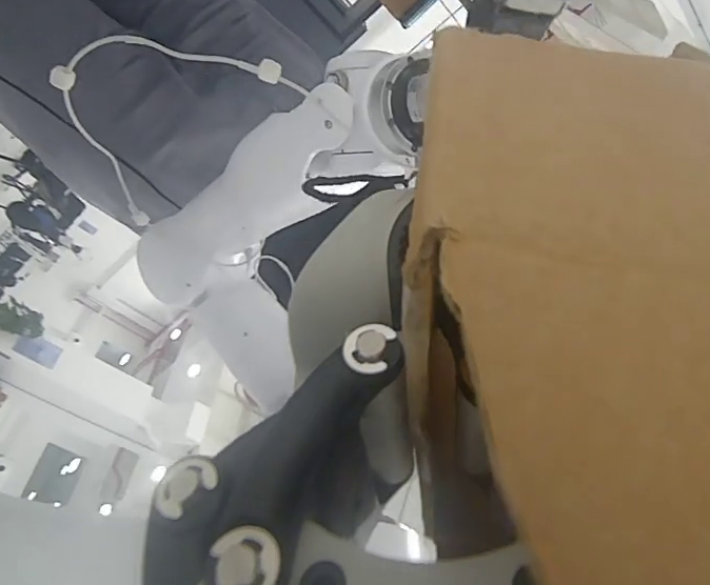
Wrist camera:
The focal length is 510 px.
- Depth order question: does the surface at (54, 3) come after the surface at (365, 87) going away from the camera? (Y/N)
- Y
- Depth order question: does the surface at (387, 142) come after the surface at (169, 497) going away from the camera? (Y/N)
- Y
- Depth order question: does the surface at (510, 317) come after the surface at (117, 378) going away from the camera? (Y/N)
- N
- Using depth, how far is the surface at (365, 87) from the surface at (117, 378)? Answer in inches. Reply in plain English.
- That's roughly 249.2 inches.
